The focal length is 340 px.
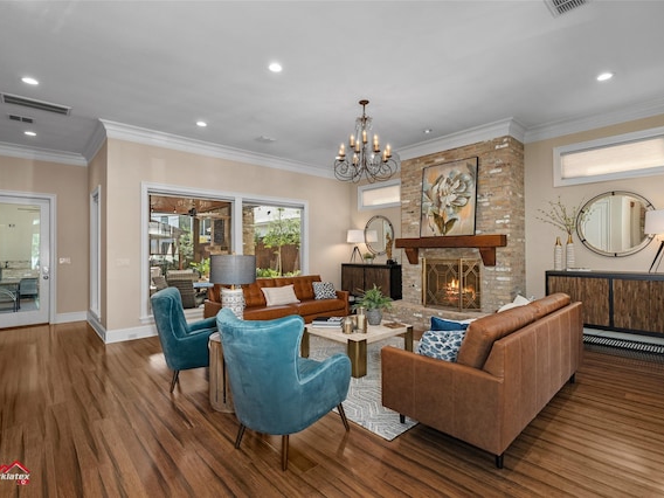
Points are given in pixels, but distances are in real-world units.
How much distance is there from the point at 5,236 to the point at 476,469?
782cm

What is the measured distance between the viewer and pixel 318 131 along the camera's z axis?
17.7 feet

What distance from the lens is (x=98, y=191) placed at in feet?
19.0

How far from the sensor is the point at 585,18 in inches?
108

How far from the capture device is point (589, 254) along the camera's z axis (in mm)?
4774

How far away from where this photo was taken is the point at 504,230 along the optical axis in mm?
5105

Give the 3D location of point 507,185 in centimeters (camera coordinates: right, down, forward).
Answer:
(264, -95, 506)

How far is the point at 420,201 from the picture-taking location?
6141 mm

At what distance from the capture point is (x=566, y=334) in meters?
3.05

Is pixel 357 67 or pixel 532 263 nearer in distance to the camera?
pixel 357 67

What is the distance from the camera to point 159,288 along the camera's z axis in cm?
600

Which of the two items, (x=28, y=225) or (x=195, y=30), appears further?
(x=28, y=225)

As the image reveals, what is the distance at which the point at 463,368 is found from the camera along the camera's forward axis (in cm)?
217

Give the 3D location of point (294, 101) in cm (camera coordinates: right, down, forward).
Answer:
(-47, -184, 432)

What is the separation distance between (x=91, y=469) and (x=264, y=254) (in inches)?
200

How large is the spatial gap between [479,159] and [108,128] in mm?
5564

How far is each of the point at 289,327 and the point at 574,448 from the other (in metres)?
2.10

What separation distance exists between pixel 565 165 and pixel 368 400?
458 centimetres

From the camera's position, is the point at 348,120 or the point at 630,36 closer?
the point at 630,36

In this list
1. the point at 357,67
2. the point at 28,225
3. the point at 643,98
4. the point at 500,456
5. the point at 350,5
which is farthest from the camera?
the point at 28,225

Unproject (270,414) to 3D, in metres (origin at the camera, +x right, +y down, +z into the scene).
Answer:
(-0.37, 1.01, 2.12)

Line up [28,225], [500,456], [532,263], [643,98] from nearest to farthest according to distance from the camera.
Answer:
1. [500,456]
2. [643,98]
3. [532,263]
4. [28,225]

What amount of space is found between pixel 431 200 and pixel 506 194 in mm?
1240
